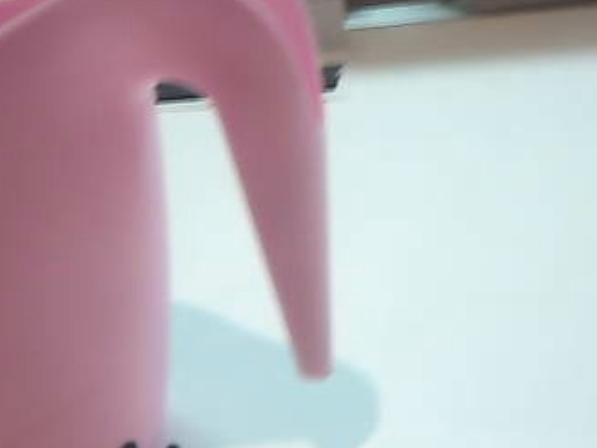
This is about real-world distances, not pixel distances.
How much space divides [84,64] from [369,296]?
9.42 inches

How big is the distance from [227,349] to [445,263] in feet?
0.405

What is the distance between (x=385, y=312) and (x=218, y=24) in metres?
0.228

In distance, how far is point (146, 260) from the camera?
0.954 ft

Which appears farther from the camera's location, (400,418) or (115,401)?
(400,418)

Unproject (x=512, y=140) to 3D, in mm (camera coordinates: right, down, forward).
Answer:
(138, -55, 546)

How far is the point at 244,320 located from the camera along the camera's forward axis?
16.70 inches

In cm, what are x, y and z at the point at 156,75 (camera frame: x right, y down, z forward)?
(-4.1, -4.3, 23.3)

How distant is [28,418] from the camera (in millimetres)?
298

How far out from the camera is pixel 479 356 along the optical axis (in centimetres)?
37.9

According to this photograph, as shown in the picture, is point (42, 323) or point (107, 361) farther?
point (107, 361)

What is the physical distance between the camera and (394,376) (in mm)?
375

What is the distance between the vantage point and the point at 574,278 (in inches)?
16.42

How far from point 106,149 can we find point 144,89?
2.2 centimetres

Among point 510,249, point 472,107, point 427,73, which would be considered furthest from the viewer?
point 427,73

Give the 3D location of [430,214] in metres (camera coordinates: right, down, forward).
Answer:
(0.076, -0.006, 0.484)

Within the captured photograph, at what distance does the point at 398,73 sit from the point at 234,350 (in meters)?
0.342

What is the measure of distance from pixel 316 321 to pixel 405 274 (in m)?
0.156

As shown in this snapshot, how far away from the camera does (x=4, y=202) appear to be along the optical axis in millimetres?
238

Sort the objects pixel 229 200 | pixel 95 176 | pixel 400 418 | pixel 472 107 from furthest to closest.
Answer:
pixel 472 107 > pixel 229 200 > pixel 400 418 > pixel 95 176

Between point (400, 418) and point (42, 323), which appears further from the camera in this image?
point (400, 418)

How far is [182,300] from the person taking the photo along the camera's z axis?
0.445 metres

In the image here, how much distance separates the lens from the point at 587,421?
1.115ft
